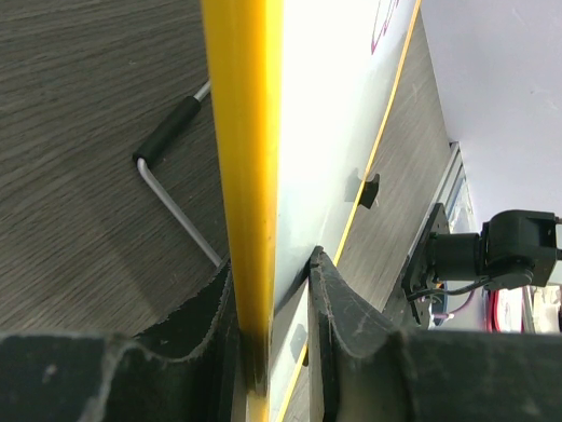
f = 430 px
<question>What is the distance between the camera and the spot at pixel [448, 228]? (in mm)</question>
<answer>633 millimetres</answer>
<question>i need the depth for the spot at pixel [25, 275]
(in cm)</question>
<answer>16.2 centimetres</answer>
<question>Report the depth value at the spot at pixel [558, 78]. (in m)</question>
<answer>0.652 metres</answer>
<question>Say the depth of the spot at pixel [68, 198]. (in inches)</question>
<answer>7.0 inches</answer>
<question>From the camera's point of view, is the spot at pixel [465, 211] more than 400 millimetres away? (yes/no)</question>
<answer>yes</answer>
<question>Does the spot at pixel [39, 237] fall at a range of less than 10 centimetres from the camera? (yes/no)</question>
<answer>no</answer>
